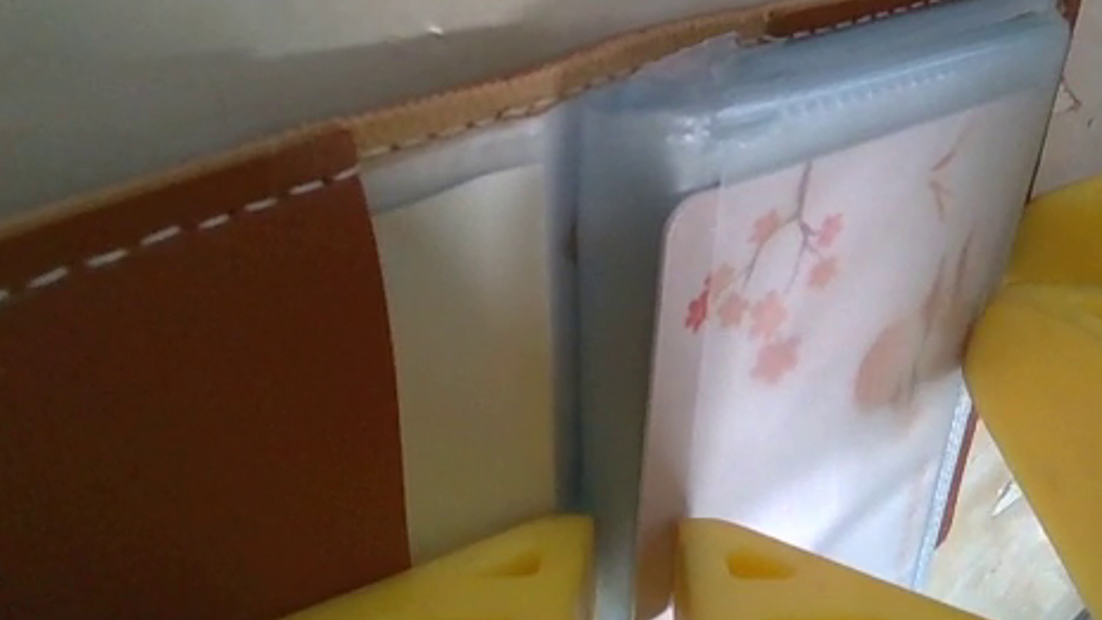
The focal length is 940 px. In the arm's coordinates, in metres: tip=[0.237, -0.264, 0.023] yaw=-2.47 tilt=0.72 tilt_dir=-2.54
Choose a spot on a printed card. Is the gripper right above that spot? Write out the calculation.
Printed card: at (811, 333)
Going straight down, the gripper lands at: (635, 562)
Gap right in the image: about 0.018 m
Gap up in the image: about 0.021 m
Image right, in the arm's axes = (cos(yaw), sin(yaw)) = (cos(-2.47), sin(-2.47)) = (-0.783, -0.622)
Image up, in the arm's axes = (-sin(yaw), cos(yaw)) = (0.622, -0.783)
Move = gap right * image right + gap up * image up = 0.018 * (-0.783, -0.622) + 0.021 * (0.622, -0.783) = (-0.001, -0.028) m
New position = tip + move = (0.237, -0.264) + (-0.001, -0.028) = (0.236, -0.292) m
Length of the move = sqrt((-0.001)^2 + (-0.028)^2) = 0.028 m
Lined up (within 0.02 m)? 0.028 >= 0.02, so no
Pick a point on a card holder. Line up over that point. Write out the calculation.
Card holder: at (122, 428)
Going straight down, the gripper lands at: (635, 562)
Gap right in the image: about -0.039 m
Gap up in the image: about 0.038 m
Image right, in the arm's axes = (cos(yaw), sin(yaw)) = (cos(-2.47), sin(-2.47)) = (-0.783, -0.622)
Image up, in the arm's axes = (-sin(yaw), cos(yaw)) = (0.622, -0.783)
Move = gap right * image right + gap up * image up = -0.039 * (-0.783, -0.622) + 0.038 * (0.622, -0.783) = (0.054, -0.005) m
New position = tip + move = (0.237, -0.264) + (0.054, -0.005) = (0.291, -0.269) m
Length of the move = sqrt(0.054^2 + (-0.005)^2) = 0.054 m
Lined up to begin with (within 0.02 m)? 0.054 >= 0.02, so no
